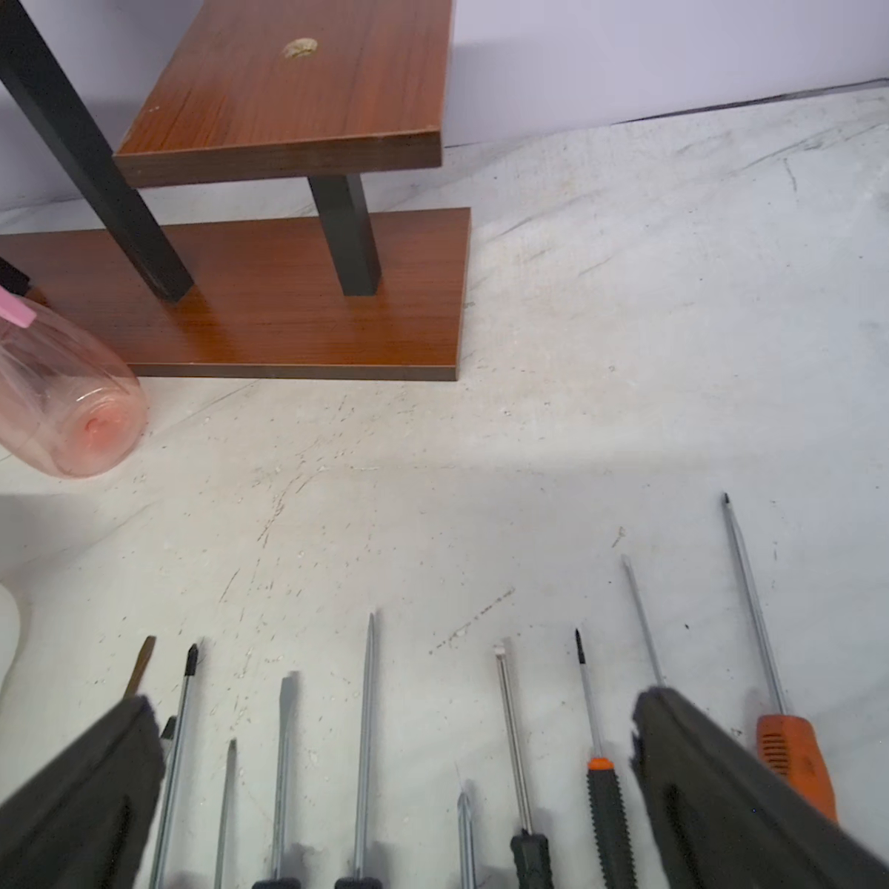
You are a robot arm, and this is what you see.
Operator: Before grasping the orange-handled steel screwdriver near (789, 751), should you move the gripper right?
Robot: Yep.
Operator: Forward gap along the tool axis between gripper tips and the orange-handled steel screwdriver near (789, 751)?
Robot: 6.4 cm along the approach axis.
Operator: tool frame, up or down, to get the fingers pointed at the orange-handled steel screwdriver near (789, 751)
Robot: Move the gripper down.
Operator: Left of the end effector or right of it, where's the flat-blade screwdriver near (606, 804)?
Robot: I'd say right.
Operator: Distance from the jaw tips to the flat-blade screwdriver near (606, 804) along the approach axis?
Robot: The flat-blade screwdriver near (606, 804): 5.9 cm.
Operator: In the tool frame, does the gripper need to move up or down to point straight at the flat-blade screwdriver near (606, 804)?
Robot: It's down.
